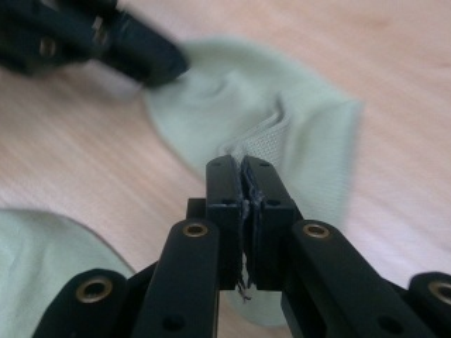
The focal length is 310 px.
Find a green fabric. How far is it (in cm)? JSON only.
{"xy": [251, 106], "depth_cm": 15.8}
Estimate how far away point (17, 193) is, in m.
0.147
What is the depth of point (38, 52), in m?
0.116
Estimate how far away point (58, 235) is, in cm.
13.8
